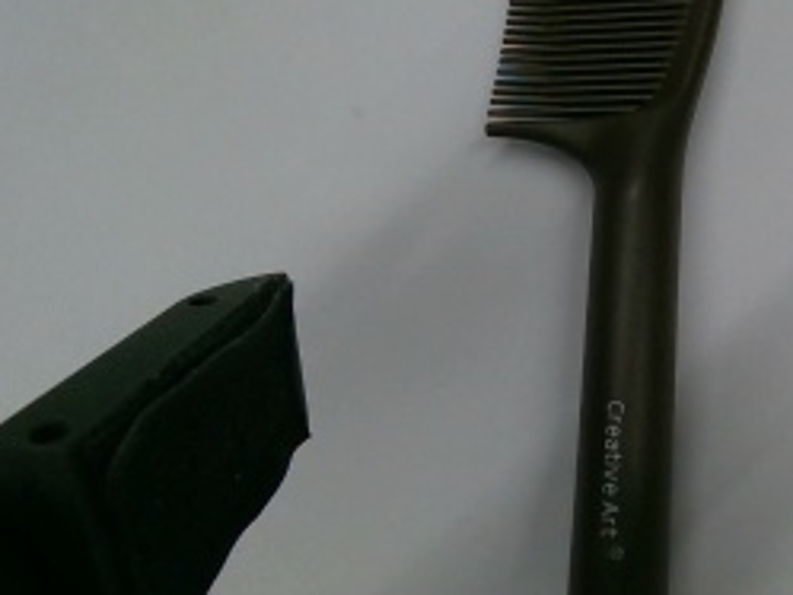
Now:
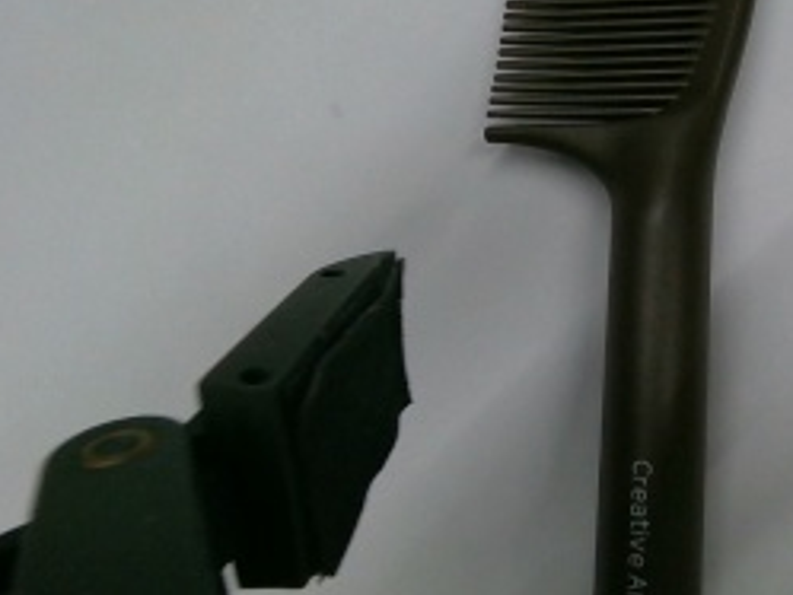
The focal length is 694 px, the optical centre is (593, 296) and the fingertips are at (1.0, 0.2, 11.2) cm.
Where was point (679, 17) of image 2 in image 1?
[658, 12]
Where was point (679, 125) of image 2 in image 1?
[655, 117]
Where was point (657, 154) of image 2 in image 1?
[634, 144]
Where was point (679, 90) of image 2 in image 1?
[657, 82]
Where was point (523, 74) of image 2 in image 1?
[519, 71]
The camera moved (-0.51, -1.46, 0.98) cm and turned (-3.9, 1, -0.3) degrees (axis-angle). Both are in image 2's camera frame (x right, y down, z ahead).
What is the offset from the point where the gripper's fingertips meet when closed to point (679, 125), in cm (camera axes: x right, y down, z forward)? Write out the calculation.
In image 1: (655, 117)
Lens distortion: small
Without the rotation = (655, 117) rotated by (3.9, -1, 0.3) degrees = (645, 66)
Disparity in y = 66 - 125 = -59 px
Pixels from centre = 66 - 296 = -230 px
Depth = (focal length * move down - pixels from centre * move ahead) / disparity = (694 * (-1.46) - (-230) * 0.98) / (-59) = (-1013.24 - (-225.4)) / (-59) = -787.84 / (-59) = 13.4 cm
Right of the camera = (x - centre x) * depth / focal length = (679 - 593) * 13.4 / 694 = 1.7 cm
Down from the camera = (y - centre y) * depth / focal length = (125 - 296) * 13.4 / 694 = -3.3 cm
From the fingertips = (right, down, depth) - fingertips = (1.7, -3.3, 13.4) - (1.0, 0.2, 11.2) = (0.7, -3.5, 2.2) cm
Between the fingers? no
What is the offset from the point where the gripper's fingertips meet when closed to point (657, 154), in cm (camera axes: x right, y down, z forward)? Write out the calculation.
In image 1: (634, 144)
Lens distortion: small
Without the rotation = (634, 144) rotated by (3.9, -1, 0.3) degrees = (623, 94)
Disparity in y = 94 - 154 = -60 px
Pixels from centre = 94 - 296 = -202 px
Depth = (focal length * move down - pixels from centre * move ahead) / disparity = (694 * (-1.46) - (-202) * 0.98) / (-60) = (-1013.24 - (-197.96)) / (-60) = -815.28 / (-60) = 13.6 cm
Right of the camera = (x - centre x) * depth / focal length = (657 - 593) * 13.6 / 694 = 1.3 cm
Down from the camera = (y - centre y) * depth / focal length = (154 - 296) * 13.6 / 694 = -2.8 cm
From the fingertips = (right, down, depth) - fingertips = (1.3, -2.8, 13.6) - (1.0, 0.2, 11.2) = (0.3, -3.0, 2.4) cm
Between the fingers? no
